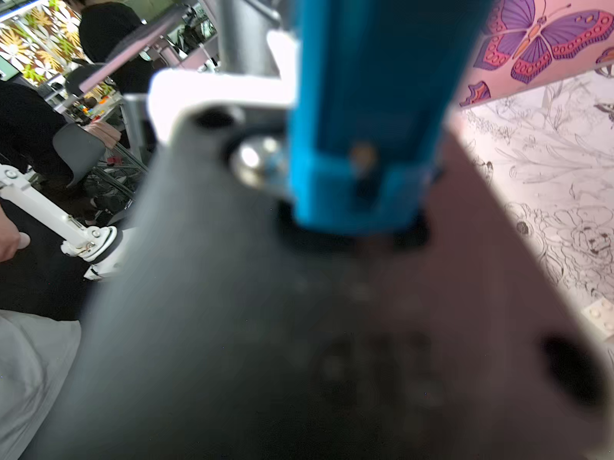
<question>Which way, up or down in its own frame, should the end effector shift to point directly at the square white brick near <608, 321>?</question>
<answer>down</answer>
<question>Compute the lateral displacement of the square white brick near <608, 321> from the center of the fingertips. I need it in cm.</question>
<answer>30.5 centimetres to the right</answer>
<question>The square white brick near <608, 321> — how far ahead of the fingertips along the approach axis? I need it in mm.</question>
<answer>157 millimetres</answer>
